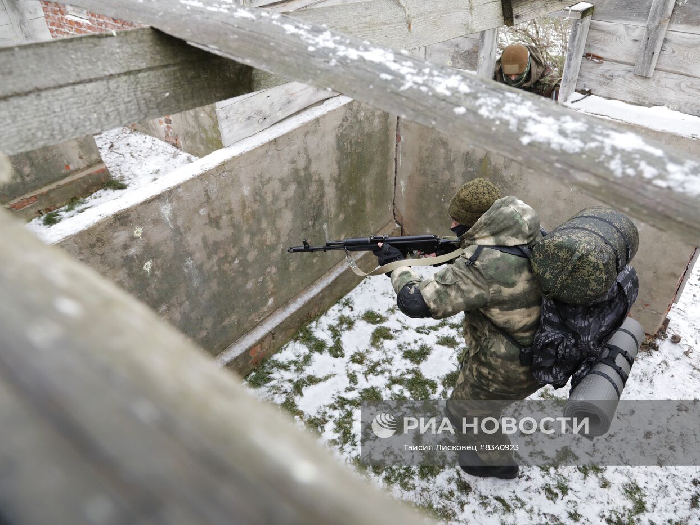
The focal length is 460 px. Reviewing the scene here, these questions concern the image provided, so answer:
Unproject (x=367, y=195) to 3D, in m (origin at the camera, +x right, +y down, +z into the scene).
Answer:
(0.16, -0.62, 4.27)

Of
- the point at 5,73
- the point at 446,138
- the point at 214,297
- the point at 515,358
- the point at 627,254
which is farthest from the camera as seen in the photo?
the point at 446,138

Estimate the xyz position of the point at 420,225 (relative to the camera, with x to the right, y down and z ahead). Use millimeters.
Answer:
(722, -374, 4687)

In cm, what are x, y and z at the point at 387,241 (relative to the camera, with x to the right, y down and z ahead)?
(26, -14, 311)

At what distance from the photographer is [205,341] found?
337 cm

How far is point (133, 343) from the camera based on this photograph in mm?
386

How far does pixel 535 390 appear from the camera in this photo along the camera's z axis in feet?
9.20

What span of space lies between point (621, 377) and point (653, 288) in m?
1.64

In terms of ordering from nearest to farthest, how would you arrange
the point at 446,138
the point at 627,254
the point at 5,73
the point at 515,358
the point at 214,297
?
the point at 5,73 < the point at 627,254 < the point at 515,358 < the point at 214,297 < the point at 446,138

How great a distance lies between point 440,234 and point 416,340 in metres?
1.19

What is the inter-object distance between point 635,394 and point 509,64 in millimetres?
3004

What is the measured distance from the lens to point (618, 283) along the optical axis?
2338mm

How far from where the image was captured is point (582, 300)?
6.87 ft

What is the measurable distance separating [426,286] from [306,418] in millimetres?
1537

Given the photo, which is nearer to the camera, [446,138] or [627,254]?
[627,254]

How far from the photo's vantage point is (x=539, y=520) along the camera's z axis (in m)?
2.82

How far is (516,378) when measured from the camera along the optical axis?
2.61m

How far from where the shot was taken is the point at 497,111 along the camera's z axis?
901mm

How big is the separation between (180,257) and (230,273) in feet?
1.50

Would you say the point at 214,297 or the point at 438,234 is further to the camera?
the point at 438,234

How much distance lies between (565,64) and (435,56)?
1.23 metres

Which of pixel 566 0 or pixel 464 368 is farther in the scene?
pixel 464 368

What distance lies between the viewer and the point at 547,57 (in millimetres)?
7369
